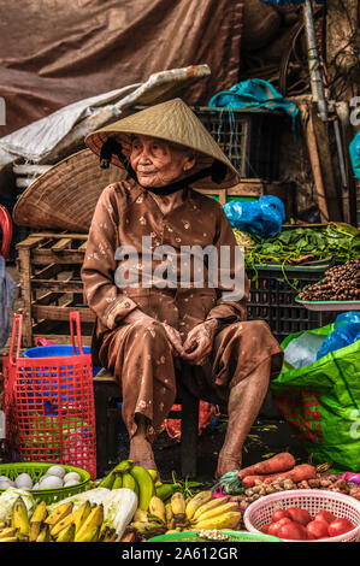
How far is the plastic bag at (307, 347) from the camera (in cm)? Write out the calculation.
Endpoints: (283, 350), (319, 349)
True size ~ 19.4 cm
Size in pixels = sqrt((319 - 283)**2 + (350 - 349)**2) = 36 px
Focal length ~ 790 px
Distance from the camera = focal length * true size / size in pixels = 790 * 19.4 / 36 = 425.7 cm
